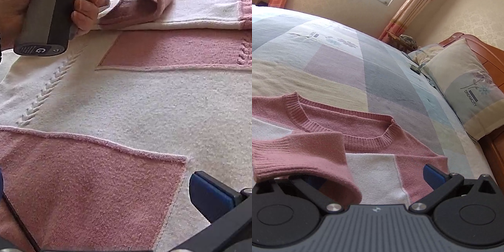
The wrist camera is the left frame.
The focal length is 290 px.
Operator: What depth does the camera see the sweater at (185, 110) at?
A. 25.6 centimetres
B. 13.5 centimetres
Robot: A.
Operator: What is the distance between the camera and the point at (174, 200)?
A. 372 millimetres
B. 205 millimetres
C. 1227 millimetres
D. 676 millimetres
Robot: B.
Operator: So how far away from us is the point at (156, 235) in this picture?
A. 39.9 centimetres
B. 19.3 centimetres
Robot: B.
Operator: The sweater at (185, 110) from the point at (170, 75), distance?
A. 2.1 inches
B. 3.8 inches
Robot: A.
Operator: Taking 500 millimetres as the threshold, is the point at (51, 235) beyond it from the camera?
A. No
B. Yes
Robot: A.
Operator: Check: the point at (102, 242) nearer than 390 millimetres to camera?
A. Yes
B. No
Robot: A.
